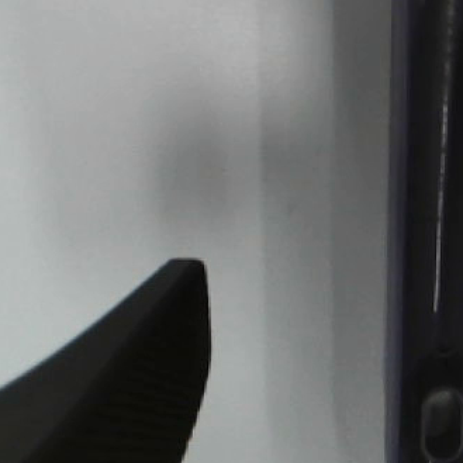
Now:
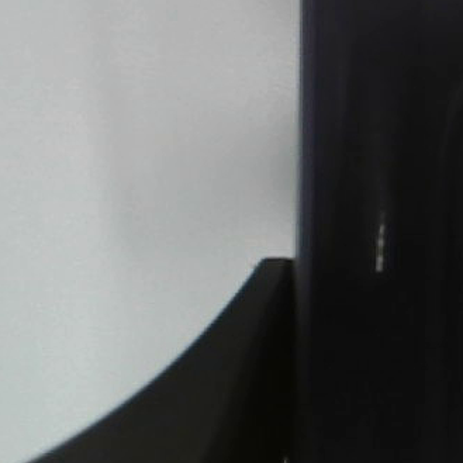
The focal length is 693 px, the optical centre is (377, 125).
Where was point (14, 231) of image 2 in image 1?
out of view
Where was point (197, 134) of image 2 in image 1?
[166, 81]
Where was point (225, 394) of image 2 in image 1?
on the gripper
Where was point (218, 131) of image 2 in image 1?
[191, 78]
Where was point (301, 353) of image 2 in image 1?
moved
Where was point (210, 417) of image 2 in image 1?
on the gripper
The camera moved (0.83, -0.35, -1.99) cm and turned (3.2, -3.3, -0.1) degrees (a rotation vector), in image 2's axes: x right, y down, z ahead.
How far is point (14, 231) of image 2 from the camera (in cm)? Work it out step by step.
Match in image 1: out of view, so can't triangulate
Estimated depth ≈ 19.2 cm
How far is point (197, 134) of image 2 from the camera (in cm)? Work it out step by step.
Match in image 1: (166, 81)
Lens distortion: small
Corrected for the turn = (166, 81) rotated by (-3.2, 3.3, 0.1) degrees = (209, 120)
Shift in y = 120 - 134 = -14 px
Pixels from centre = 120 - 125 = -5 px
Depth = (focal length * move down - pixels from centre * move ahead) / shift = (693 * (-0.35) - (-5) * (-1.99)) / (-14) = (-242.55 - 9.95) / (-14) = -252.5 / (-14) = 18.0 cm
